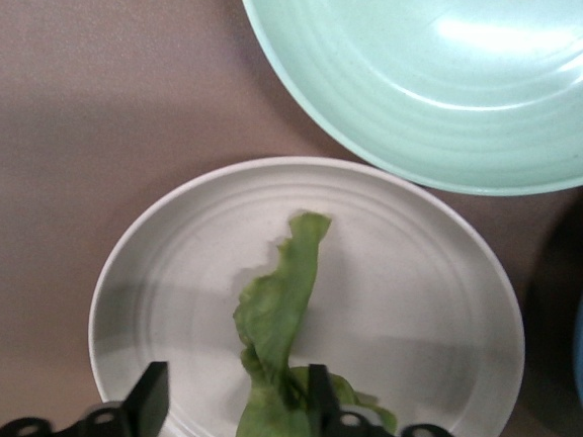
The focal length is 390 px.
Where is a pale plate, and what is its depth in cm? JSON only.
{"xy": [413, 317], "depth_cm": 18.2}
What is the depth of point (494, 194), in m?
0.141
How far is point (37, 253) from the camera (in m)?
0.202
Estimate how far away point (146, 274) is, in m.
0.185
